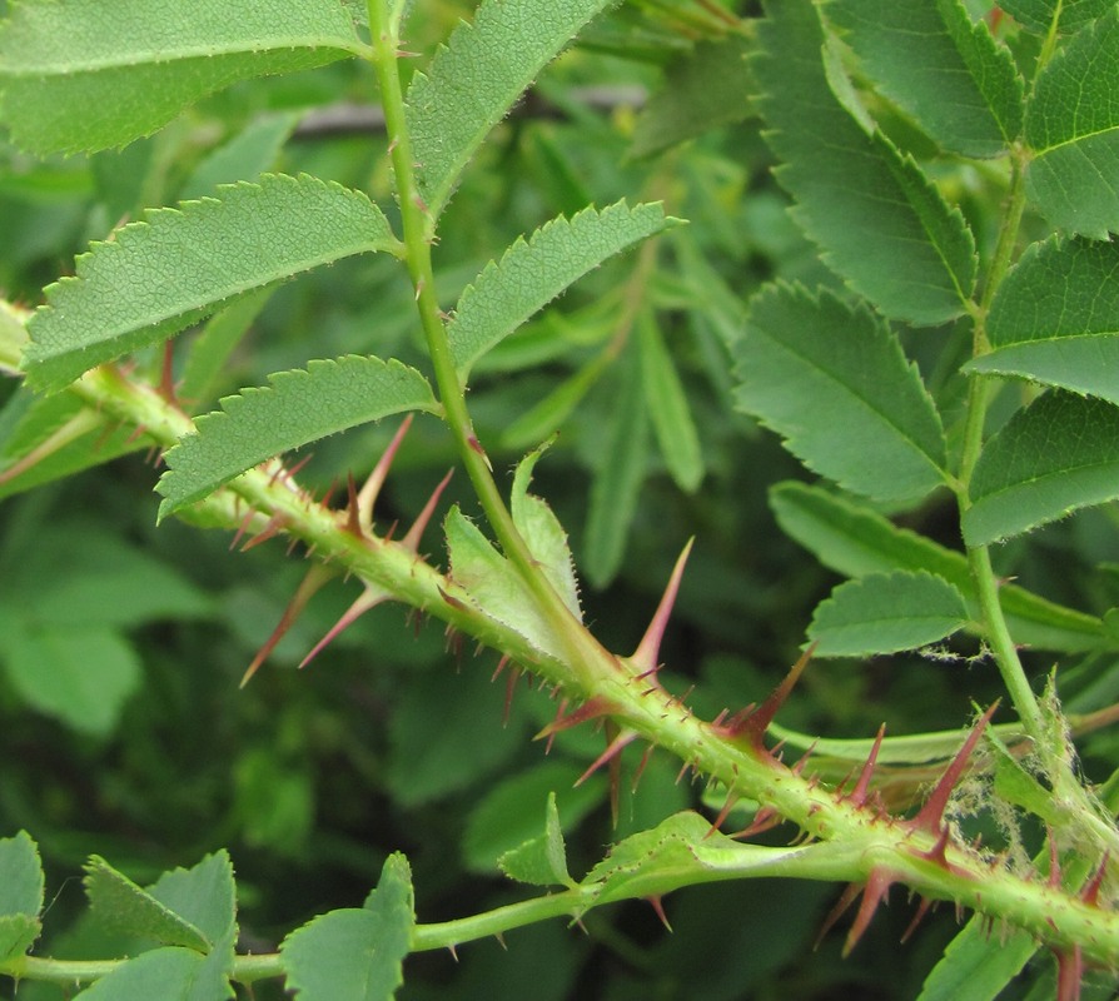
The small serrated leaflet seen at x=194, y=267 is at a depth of 10.0cm.
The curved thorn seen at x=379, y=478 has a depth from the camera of 11.8cm.
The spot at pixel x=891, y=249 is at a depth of 12.0cm.
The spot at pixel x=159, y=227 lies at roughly 9.9cm from the camera.
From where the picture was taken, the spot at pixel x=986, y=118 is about 11.6cm away.
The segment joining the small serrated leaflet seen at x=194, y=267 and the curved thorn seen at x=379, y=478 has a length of 2.2cm.
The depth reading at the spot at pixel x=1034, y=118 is 11.3cm.
